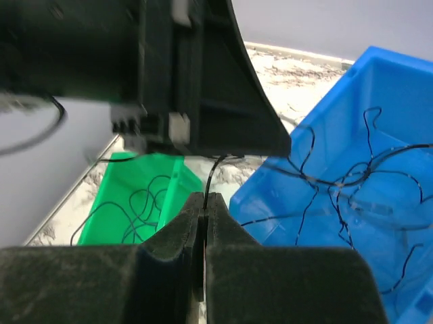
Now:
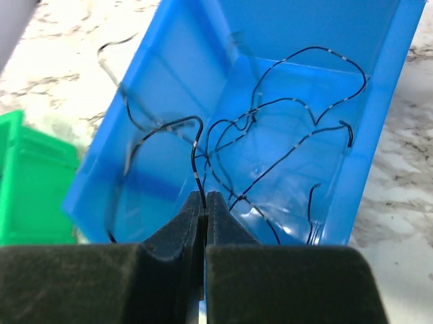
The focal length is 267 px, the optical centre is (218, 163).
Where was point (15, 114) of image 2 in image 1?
hidden
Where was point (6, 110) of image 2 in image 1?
hidden
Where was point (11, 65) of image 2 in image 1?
hidden
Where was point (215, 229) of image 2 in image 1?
on the gripper
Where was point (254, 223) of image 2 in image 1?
hidden
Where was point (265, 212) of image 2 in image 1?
hidden
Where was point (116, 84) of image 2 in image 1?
hidden
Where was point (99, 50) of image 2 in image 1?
hidden
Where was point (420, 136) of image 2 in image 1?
out of view
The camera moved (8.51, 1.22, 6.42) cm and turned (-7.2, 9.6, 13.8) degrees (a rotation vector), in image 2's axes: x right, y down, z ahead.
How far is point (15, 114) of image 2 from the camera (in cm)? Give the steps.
In image 1: hidden, so can't triangulate
Depth by eye ≈ 24.6 cm
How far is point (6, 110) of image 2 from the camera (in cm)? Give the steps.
In image 1: hidden, so can't triangulate
Depth by eye ≈ 38.1 cm
